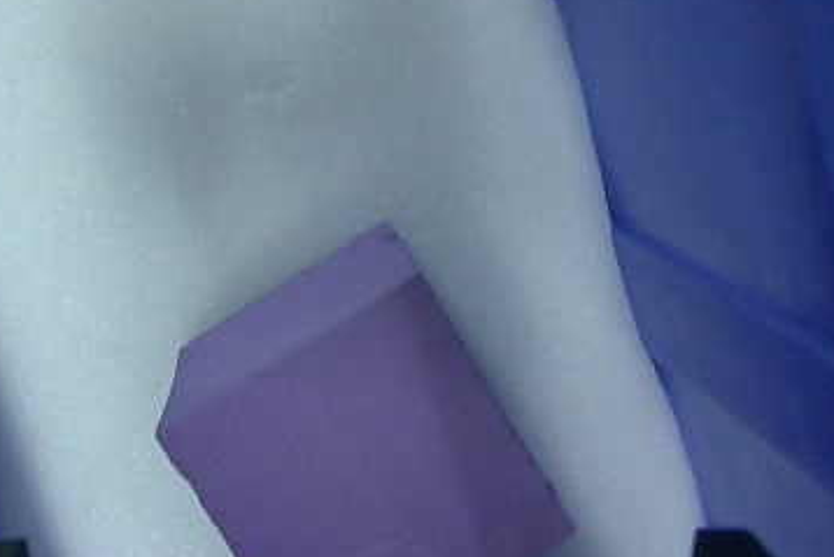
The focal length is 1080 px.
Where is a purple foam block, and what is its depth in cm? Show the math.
Location: (343, 441)
Endpoints: (225, 534), (481, 378)
Size in pixels = √((481 - 225)² + (534 - 378)²) = 300 px
True size ≈ 5.8 cm
Distance = focal length × true size / size in pixels = 1080 × 5.8 / 300 = 20.9 cm
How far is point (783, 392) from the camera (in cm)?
18.3
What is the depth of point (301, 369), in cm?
20.3
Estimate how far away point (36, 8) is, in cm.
25.2
